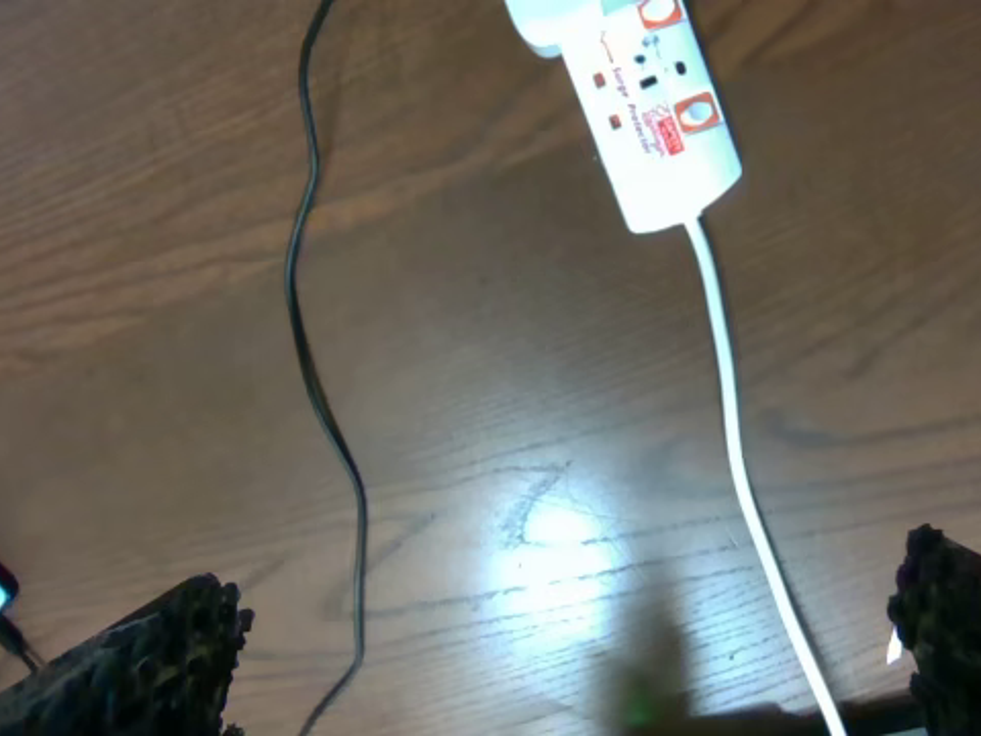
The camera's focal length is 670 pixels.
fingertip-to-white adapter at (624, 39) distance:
31 cm
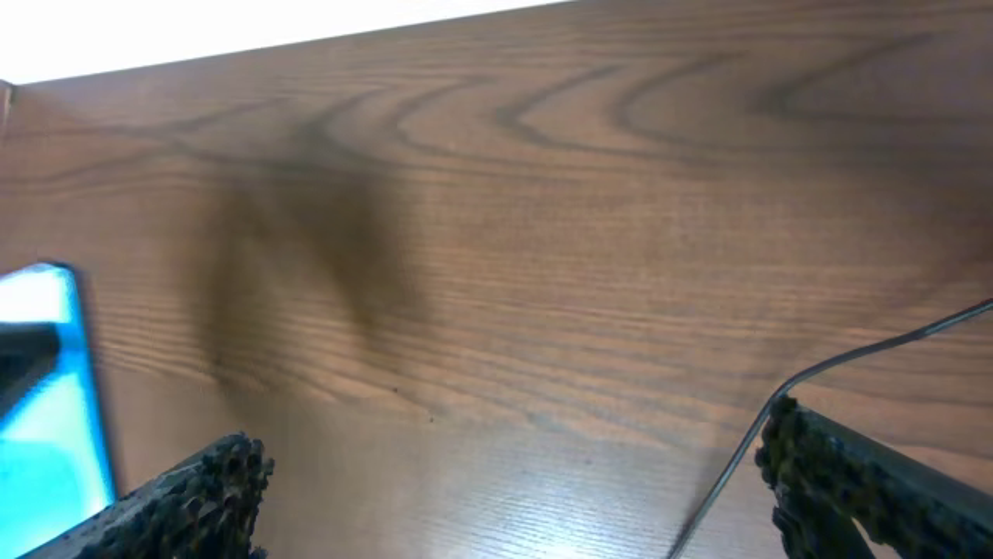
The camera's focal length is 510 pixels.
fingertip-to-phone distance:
21 cm
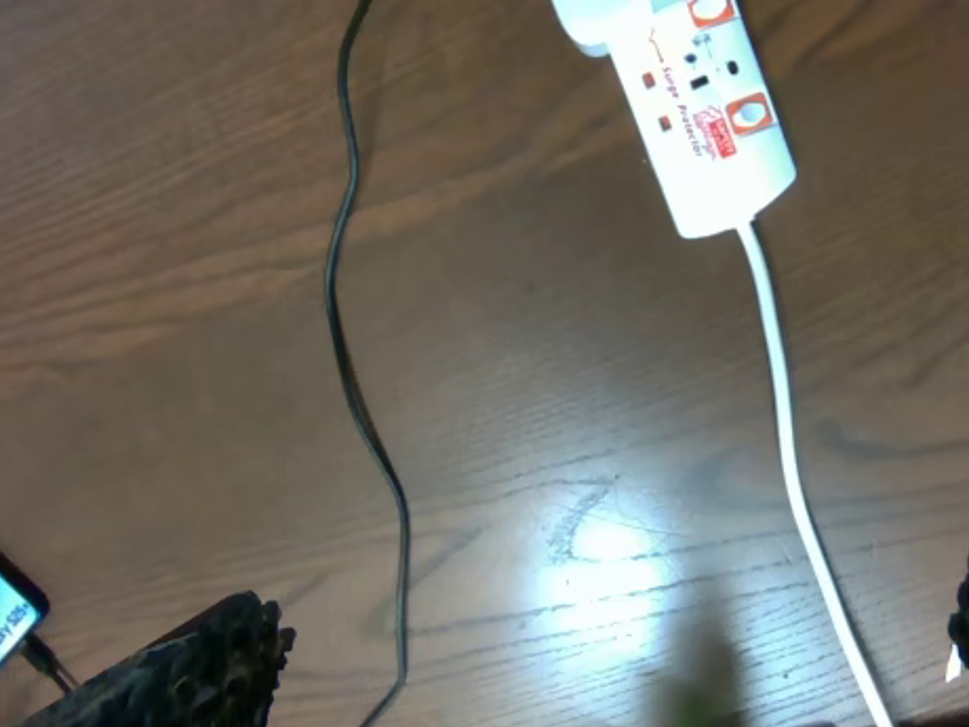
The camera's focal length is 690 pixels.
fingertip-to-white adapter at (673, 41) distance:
31 cm
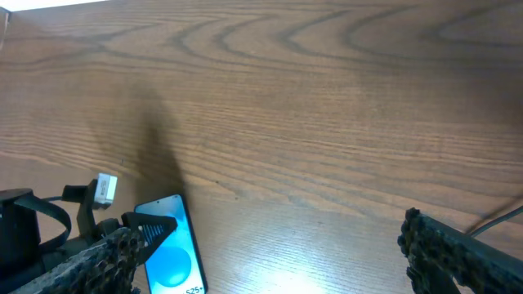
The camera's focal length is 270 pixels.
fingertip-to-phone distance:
33 cm
